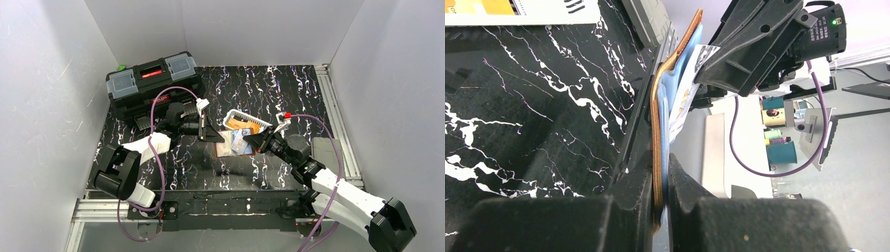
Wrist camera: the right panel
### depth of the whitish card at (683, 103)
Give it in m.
about 0.18 m

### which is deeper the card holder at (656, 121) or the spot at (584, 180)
the spot at (584, 180)

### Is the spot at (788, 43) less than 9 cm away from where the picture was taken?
no

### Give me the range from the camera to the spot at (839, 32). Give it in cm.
about 25 cm

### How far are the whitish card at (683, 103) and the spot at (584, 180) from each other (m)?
about 0.19 m

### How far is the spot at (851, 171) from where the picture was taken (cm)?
about 227 cm

